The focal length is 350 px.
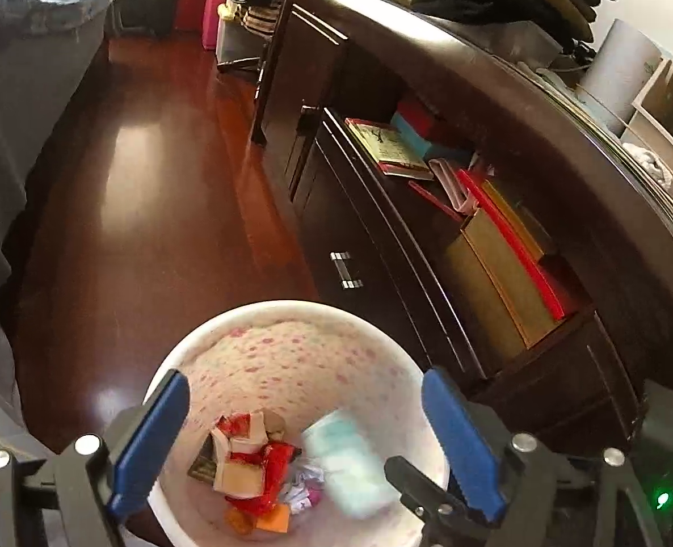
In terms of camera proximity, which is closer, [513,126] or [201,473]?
[513,126]

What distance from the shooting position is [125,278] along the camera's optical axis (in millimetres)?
681

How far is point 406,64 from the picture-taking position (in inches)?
17.05

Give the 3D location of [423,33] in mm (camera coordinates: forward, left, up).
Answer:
(388, -127, 331)

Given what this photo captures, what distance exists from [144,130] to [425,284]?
1110 millimetres

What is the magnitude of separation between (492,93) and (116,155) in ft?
3.506

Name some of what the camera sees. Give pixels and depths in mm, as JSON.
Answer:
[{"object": "dark wooden dresser", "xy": [505, 89], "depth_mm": 300}, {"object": "teal wipes pack", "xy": [350, 464], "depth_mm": 340}, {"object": "white trash bin", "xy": [307, 307], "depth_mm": 269}, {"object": "yellow carton", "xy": [245, 478], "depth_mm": 333}]

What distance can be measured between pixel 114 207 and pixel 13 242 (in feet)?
0.989

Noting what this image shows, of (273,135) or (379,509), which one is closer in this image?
(379,509)

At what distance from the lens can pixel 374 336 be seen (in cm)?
27.6

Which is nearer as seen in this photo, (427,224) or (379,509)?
(379,509)

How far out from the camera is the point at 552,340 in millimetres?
299

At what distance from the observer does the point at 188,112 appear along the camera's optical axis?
1178mm

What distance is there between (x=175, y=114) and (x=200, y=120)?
10.5cm

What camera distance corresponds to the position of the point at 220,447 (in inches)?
13.78

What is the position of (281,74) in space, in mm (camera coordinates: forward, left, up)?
(877, 147, 576)

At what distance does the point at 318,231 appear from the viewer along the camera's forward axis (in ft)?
2.471

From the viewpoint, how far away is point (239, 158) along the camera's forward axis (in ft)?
3.550
